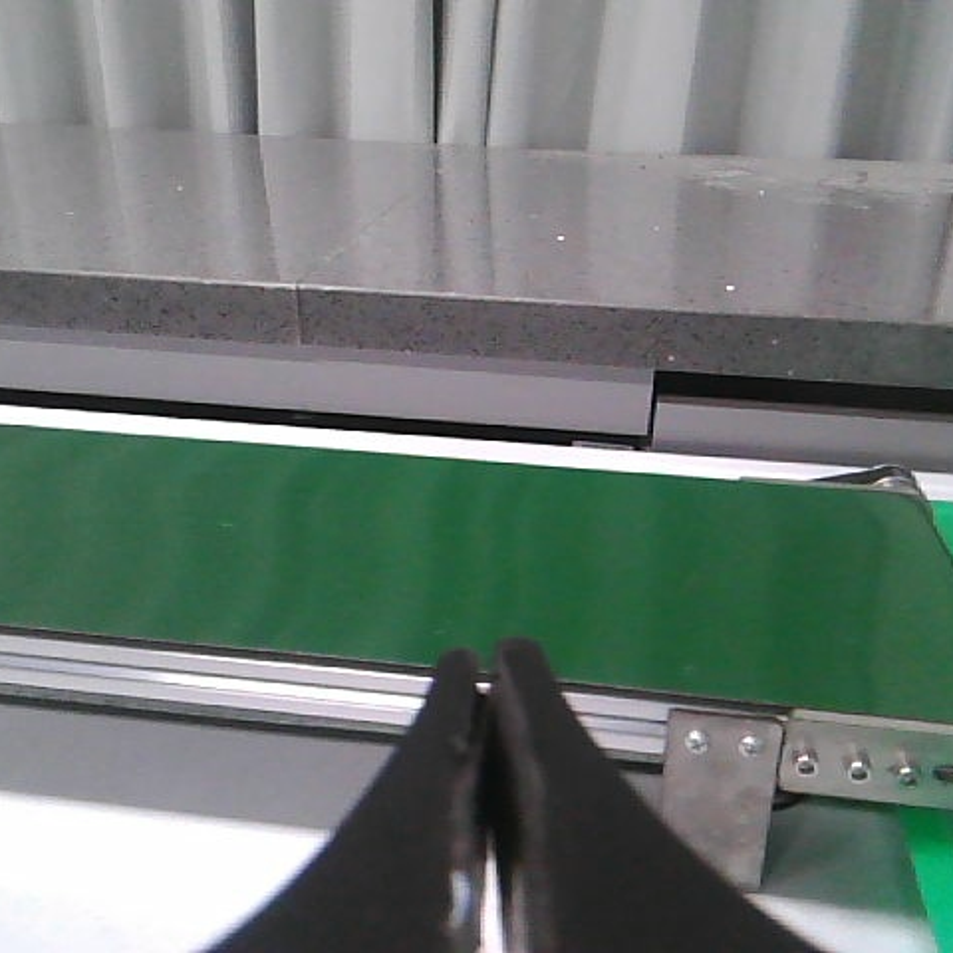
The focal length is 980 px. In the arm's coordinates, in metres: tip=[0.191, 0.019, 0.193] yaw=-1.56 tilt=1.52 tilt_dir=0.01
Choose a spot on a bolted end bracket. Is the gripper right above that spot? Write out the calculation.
Bolted end bracket: pixel (926, 763)
Going straight down, the gripper lands: below the picture
Offset right in the picture ≈ 0.129 m
Offset up in the picture ≈ 0.134 m
Picture right, in the arm's axes = (cos(yaw), sin(yaw)) = (cos(-1.56), sin(-1.56)) = (0.011, -1.000)
Picture up, in the arm's axes = (-sin(yaw), cos(yaw)) = (1.000, 0.011)
Move = offset right * picture right + offset up * picture up = 0.129 * (0.011, -1.000) + 0.134 * (1.000, 0.011) = (0.135, -0.128) m
Goal = tip + move = (0.191, 0.019) + (0.135, -0.128) = (0.326, -0.109) m
Length of the move = sqrt(0.135^2 + (-0.128)^2) = 0.186 m
Lined up (within 0.02 m)? 0.186 >= 0.02, so no
